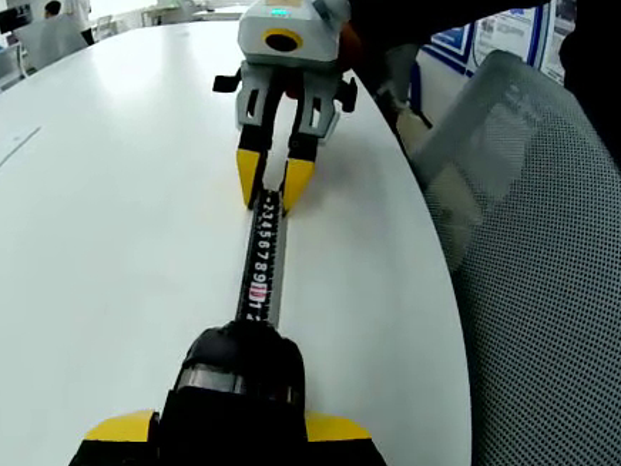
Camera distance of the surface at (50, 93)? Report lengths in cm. 48.3 cm.
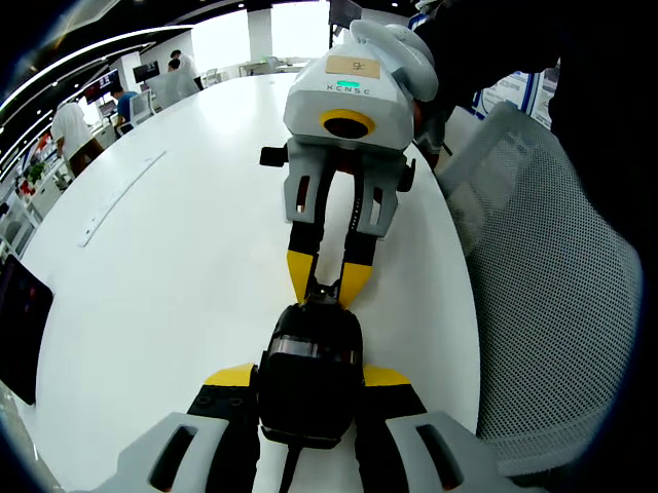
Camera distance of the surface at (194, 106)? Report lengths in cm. 67.5 cm.
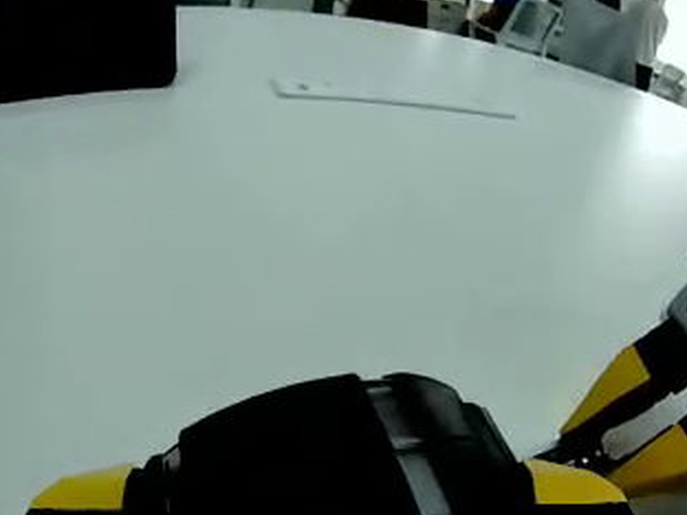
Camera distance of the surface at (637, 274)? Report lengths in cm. 27.6 cm.
